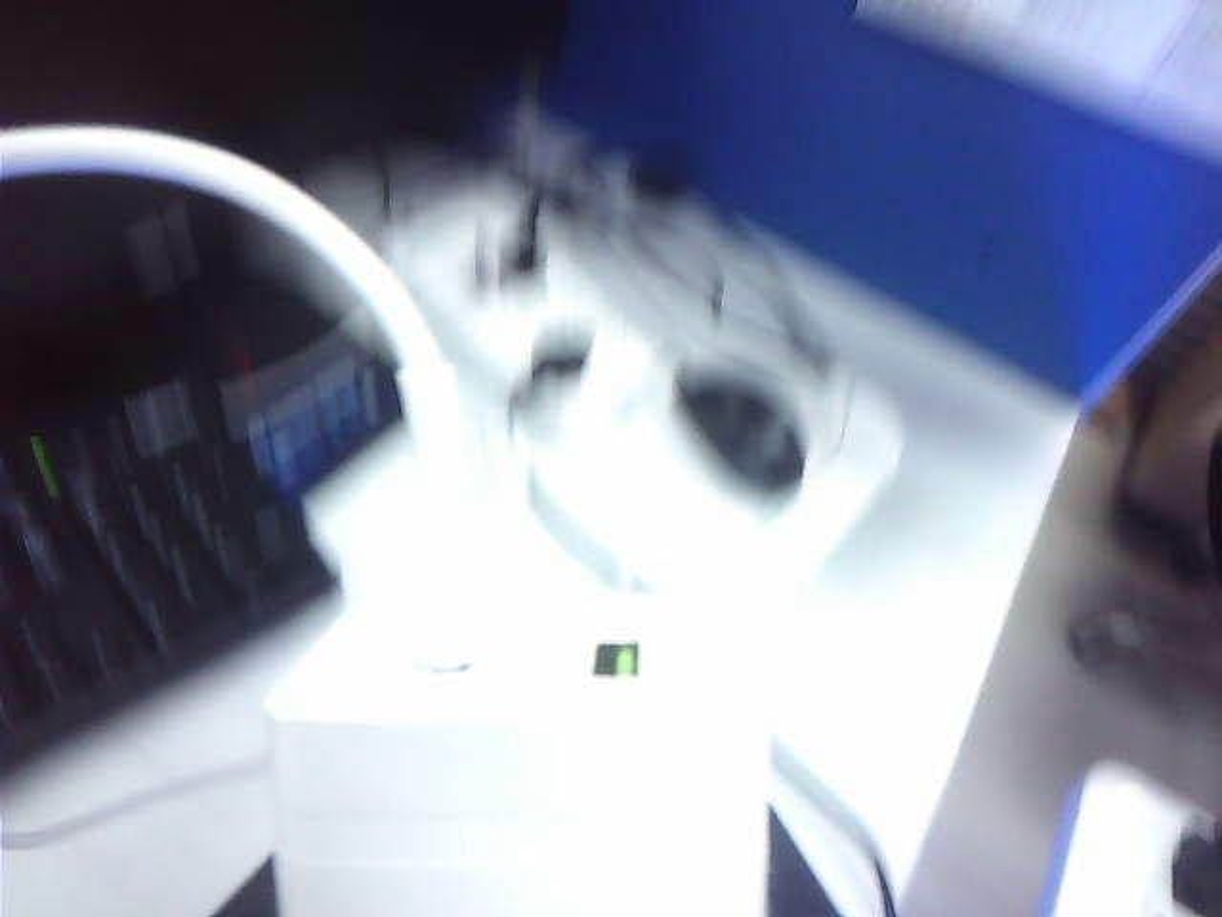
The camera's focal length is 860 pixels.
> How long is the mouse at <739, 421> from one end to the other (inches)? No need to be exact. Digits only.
4
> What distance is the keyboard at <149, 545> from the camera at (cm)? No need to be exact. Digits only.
41
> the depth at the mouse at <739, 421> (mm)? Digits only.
538
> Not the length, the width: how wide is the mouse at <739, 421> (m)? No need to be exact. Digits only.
0.05
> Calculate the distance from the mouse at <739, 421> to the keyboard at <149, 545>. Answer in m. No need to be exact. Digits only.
0.33
